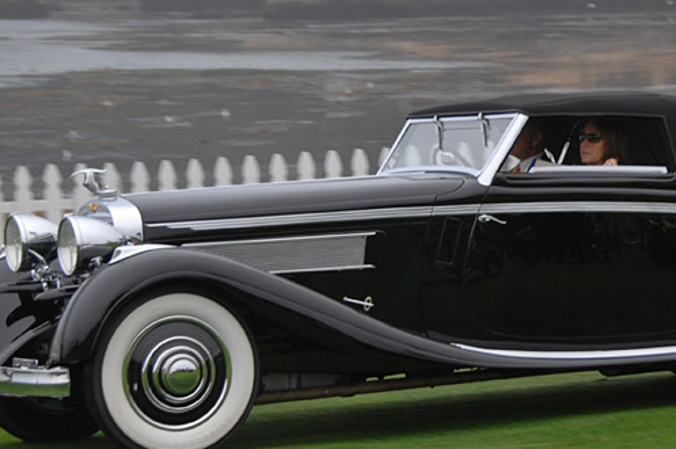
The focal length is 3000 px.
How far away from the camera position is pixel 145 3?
5305cm

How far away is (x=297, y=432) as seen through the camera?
12812mm

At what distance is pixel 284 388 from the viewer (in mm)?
11888

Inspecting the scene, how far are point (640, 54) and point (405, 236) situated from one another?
4349cm

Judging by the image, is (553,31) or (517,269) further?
(553,31)

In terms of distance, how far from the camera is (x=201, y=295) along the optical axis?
11.3 m

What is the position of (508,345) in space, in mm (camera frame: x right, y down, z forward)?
(706, 501, 12442)

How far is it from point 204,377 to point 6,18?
40159mm

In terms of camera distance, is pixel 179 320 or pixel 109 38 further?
pixel 109 38

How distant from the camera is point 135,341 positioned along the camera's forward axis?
11141 millimetres

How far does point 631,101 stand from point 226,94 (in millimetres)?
36536

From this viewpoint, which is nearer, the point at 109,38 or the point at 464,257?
the point at 464,257

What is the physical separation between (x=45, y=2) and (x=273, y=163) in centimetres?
3243

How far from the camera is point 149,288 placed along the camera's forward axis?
11105 millimetres

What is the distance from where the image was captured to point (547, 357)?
1249 cm

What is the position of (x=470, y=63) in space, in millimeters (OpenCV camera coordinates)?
(2330, -2846, 52822)

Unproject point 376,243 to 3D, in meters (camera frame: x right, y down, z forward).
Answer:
(0.16, 0.08, 12.24)

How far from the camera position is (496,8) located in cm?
5553

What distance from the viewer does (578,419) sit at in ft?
41.2

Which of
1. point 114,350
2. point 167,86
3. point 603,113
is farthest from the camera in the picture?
point 167,86

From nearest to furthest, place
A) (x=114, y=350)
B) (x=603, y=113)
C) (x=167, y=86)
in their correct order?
1. (x=114, y=350)
2. (x=603, y=113)
3. (x=167, y=86)

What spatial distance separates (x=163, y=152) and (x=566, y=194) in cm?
3389

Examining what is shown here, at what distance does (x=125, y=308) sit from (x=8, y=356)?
2.87 feet
